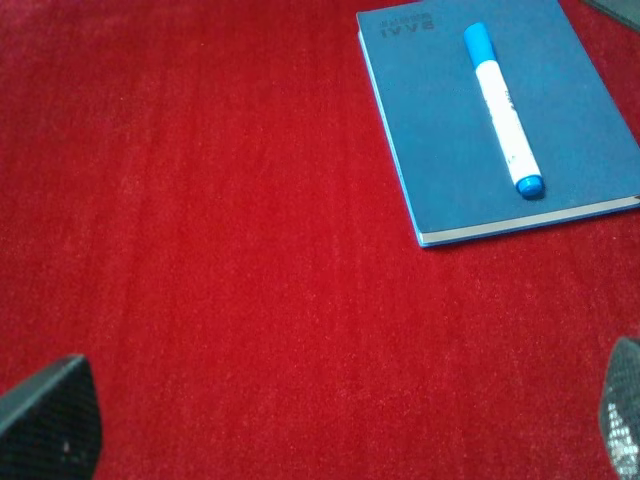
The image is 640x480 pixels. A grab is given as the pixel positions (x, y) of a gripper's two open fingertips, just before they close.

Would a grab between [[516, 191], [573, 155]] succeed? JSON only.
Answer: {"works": false, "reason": "off_balance"}

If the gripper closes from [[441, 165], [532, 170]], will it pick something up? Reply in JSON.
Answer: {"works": false, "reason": "off_balance"}

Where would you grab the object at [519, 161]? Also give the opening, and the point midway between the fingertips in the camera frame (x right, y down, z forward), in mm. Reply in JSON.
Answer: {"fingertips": [[470, 112], [525, 103]], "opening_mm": 37, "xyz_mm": [116, -92, 414]}

